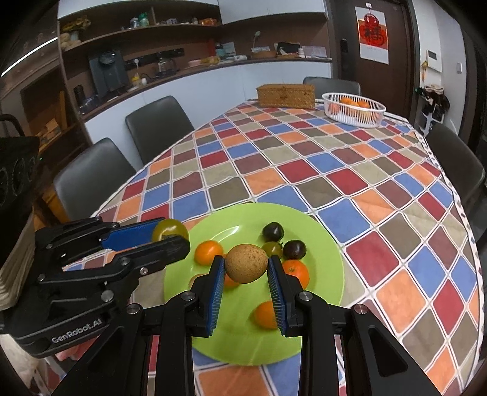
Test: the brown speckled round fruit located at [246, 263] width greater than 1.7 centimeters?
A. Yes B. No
A
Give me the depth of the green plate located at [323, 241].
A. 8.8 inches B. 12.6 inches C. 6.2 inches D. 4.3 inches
A
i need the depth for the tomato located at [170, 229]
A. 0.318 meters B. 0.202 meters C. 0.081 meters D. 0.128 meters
D
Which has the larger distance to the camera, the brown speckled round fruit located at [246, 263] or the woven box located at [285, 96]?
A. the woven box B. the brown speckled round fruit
A
